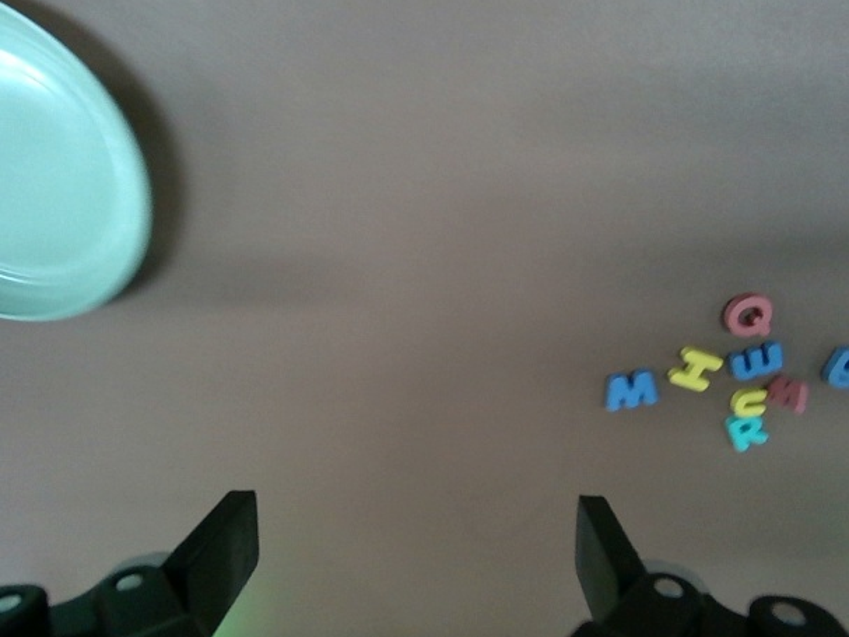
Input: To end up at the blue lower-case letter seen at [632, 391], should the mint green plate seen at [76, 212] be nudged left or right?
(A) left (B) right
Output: B
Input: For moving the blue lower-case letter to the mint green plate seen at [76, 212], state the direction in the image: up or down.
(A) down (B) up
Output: B
